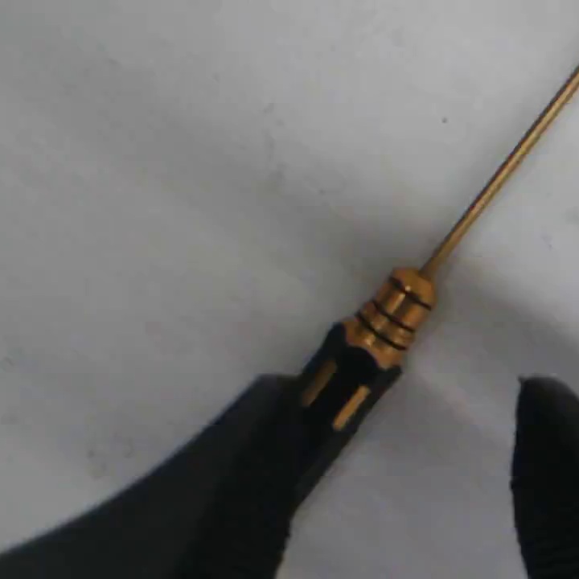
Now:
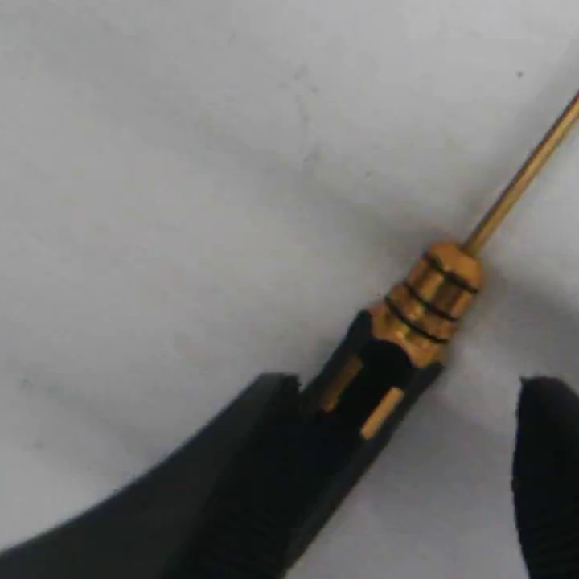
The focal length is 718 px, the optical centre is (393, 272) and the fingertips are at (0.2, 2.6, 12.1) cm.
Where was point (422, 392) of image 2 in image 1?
[385, 390]
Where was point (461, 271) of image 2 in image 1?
[419, 291]
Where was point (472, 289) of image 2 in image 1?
[427, 305]
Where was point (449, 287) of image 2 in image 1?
[409, 304]
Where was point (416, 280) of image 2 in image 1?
[382, 298]
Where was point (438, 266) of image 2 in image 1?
[400, 287]
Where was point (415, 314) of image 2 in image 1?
[381, 326]
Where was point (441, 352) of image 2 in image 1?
[400, 357]
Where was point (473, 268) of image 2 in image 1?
[428, 289]
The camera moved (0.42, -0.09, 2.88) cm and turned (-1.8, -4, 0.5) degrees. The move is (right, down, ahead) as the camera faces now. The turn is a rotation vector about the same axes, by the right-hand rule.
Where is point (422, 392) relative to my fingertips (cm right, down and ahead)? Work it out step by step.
Same point in image 1: (385, 390)
Lens distortion: small
With the camera's turn undone = (385, 390) rotated by (1.8, 4, -0.5) degrees = (436, 367)
Parallax in y = 367 - 392 = -25 px
Pixels from centre = 367 - 272 = 95 px
Depth = (focal length * move down - pixels from centre * move ahead) / parallax = (718 * (-0.09) - 95 * 2.88) / (-25) = (-64.62 - 273.6) / (-25) = -338.22 / (-25) = 13.5 cm
Right of the camera = (x - centre x) * depth / focal length = (422 - 393) * 13.5 / 718 = 0.5 cm
Down from the camera = (y - centre y) * depth / focal length = (392 - 272) * 13.5 / 718 = 2.3 cm
From the fingertips = (right, down, depth) - fingertips = (0.5, 2.3, 13.5) - (0.2, 2.6, 12.1) = (0.3, -0.3, 1.4) cm
Would the fingertips close on that exact spot? no
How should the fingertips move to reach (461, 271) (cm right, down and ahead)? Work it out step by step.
Same point in image 1: (419, 291)
Lens distortion: small
With the camera's turn undone = (419, 291) rotated by (1.8, 4, -0.5) degrees = (469, 268)
Parallax in x = 469 - 461 = 8 px, too small to triangulate
Depth: about 12.8 cm
Right of the camera = (x - centre x) * depth / focal length = (461 - 393) * 12.8 / 718 = 1.2 cm
Down from the camera = (y - centre y) * depth / focal length = (271 - 272) * 12.8 / 718 = 0.0 cm
From the fingertips = (right, down, depth) - fingertips = (1.2, 0.0, 12.8) - (0.2, 2.6, 12.1) = (1.0, -2.6, 0.7) cm
Would the fingertips close on that exact spot? no
